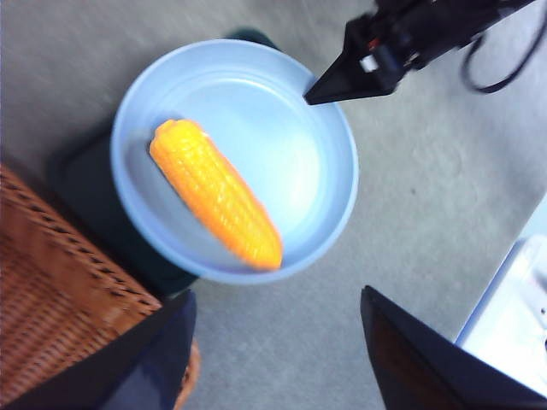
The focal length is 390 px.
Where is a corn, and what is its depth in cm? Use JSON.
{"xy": [192, 164], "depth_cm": 30.5}
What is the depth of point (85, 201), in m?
0.345
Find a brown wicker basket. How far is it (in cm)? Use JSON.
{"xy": [69, 301], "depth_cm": 31.3}
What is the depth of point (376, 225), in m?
0.419
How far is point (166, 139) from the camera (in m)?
0.308
